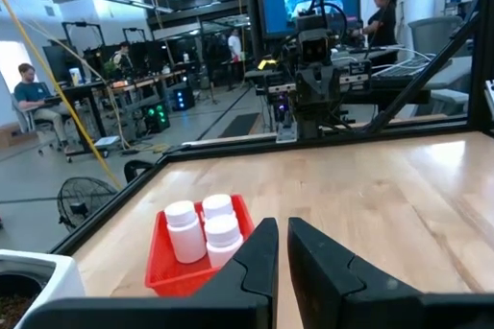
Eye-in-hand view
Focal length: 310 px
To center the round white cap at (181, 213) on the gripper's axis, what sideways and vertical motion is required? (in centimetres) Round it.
9 cm to the left, then 11 cm down
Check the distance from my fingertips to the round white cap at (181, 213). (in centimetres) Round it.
27 cm
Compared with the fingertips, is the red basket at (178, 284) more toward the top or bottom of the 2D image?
bottom
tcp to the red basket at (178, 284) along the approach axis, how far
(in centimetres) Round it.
13 cm
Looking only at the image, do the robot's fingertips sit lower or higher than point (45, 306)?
higher
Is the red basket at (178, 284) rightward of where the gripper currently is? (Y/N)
N
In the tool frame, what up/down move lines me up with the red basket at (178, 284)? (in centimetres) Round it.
13 cm down
